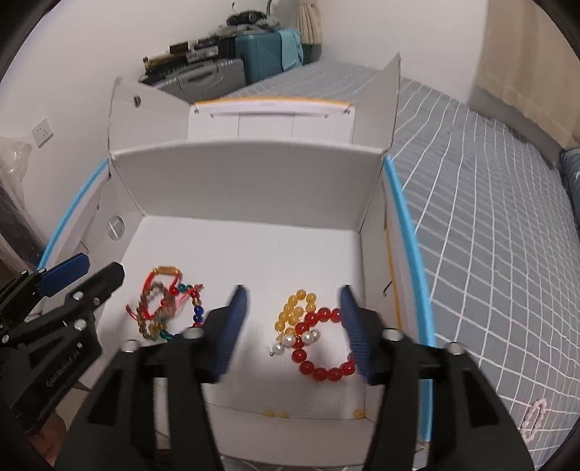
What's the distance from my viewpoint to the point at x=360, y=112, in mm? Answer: 328 mm
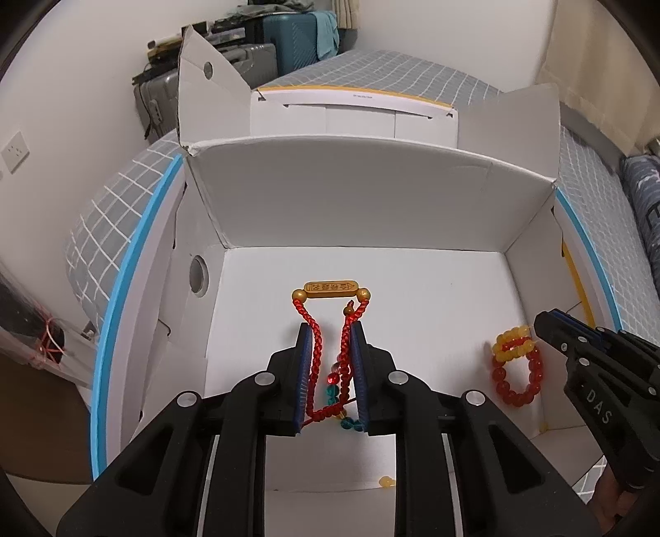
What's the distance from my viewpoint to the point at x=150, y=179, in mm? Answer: 304 mm
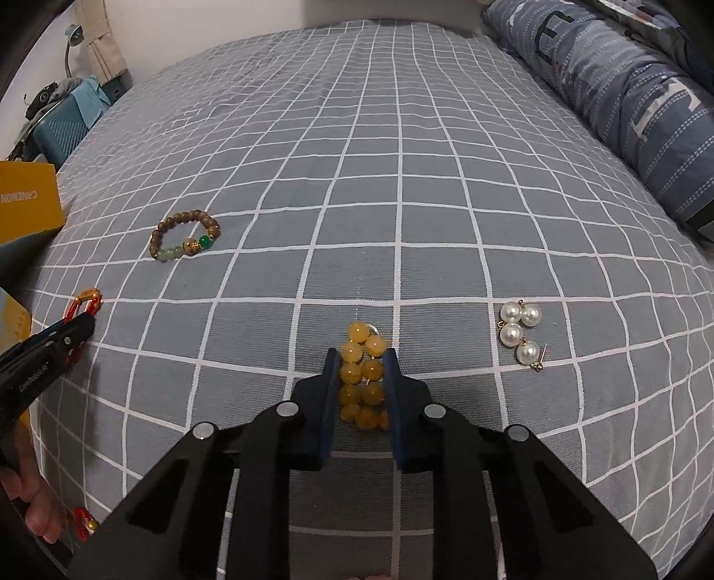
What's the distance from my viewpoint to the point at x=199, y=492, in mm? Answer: 41 mm
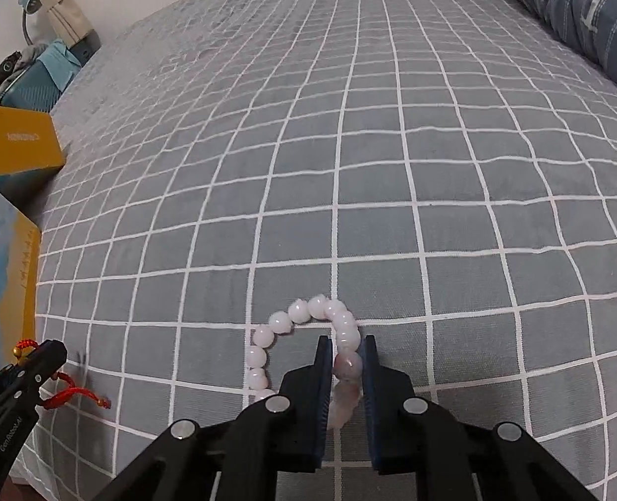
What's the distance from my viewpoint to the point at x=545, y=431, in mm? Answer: 97 mm
